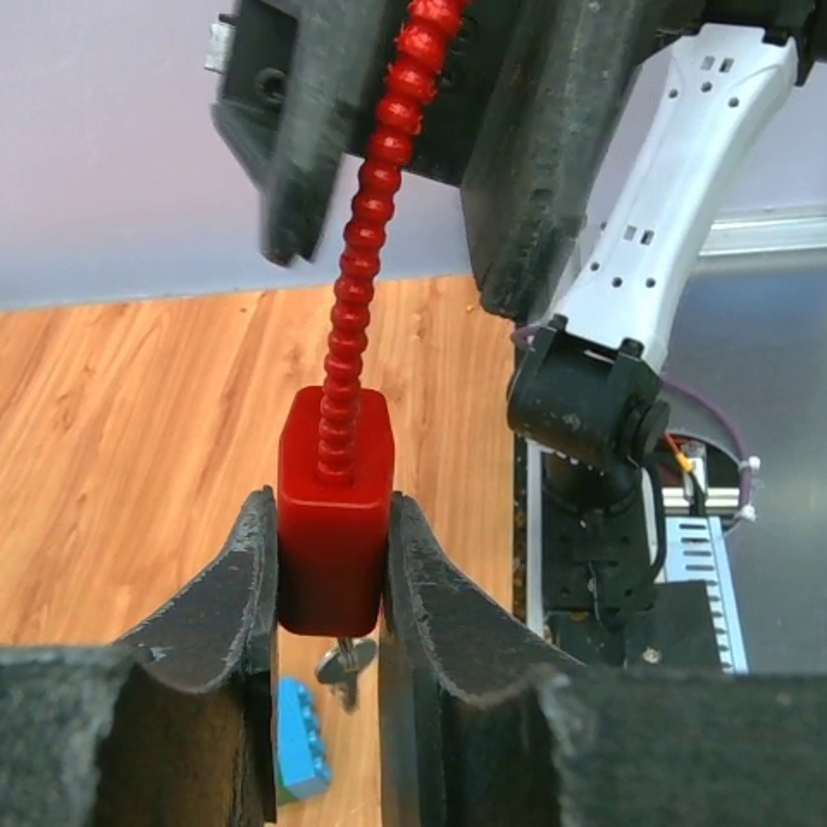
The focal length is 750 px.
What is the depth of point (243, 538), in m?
0.115
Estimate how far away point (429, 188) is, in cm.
72.7
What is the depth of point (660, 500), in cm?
52.1
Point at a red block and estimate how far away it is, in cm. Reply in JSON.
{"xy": [329, 516], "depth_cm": 11.1}
